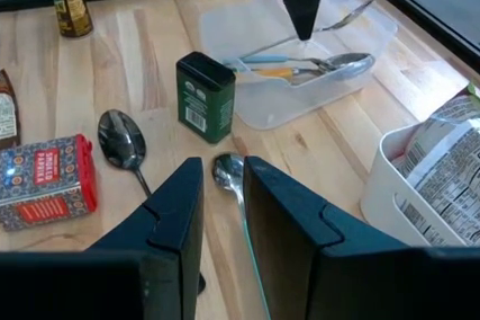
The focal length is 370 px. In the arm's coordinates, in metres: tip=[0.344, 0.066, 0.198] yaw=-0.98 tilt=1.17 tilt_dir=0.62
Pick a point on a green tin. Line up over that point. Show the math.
Green tin: at (207, 92)
Going straight down, the gripper lands: below the image
Error right in the image ≈ -0.008 m
Error up in the image ≈ 0.197 m
Image right, in the arm's axes = (cos(yaw), sin(yaw)) = (cos(-0.98), sin(-0.98)) = (0.557, -0.830)
Image up, in the arm's axes = (-sin(yaw), cos(yaw)) = (0.830, 0.557)
Move = error right * image right + error up * image up = -0.008 * (0.557, -0.830) + 0.197 * (0.830, 0.557) = (0.159, 0.116) m
Target = tip + move = (0.344, 0.066) + (0.159, 0.116) = (0.503, 0.182) m
Distance to move = sqrt(0.159^2 + 0.116^2) = 0.197 m
Lined up before moving (within 0.02 m)? 0.197 >= 0.02, so no
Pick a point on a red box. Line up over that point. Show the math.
Red box: at (41, 181)
Going straight down, the gripper lands: below the image
Error right in the image ≈ -0.151 m
Error up in the image ≈ 0.118 m
Image right, in the arm's axes = (cos(yaw), sin(yaw)) = (cos(-0.98), sin(-0.98)) = (0.557, -0.830)
Image up, in the arm's axes = (-sin(yaw), cos(yaw)) = (0.830, 0.557)
Move = error right * image right + error up * image up = -0.151 * (0.557, -0.830) + 0.118 * (0.830, 0.557) = (0.014, 0.191) m
Target = tip + move = (0.344, 0.066) + (0.014, 0.191) = (0.358, 0.257) m
Distance to move = sqrt(0.014^2 + 0.191^2) = 0.192 m
Lined up before moving (within 0.02 m)? 0.192 >= 0.02, so no
